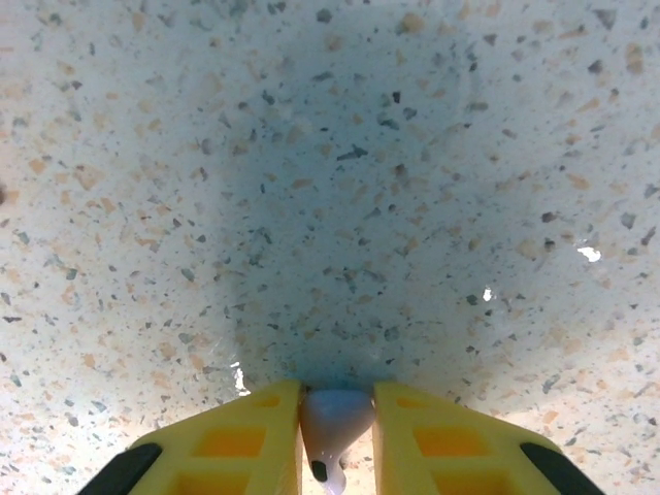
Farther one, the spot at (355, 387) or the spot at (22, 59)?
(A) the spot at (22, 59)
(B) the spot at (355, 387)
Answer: B
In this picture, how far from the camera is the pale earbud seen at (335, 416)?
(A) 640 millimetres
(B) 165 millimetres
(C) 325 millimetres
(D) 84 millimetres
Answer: D
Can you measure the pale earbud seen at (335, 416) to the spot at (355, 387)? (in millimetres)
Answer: 10 millimetres
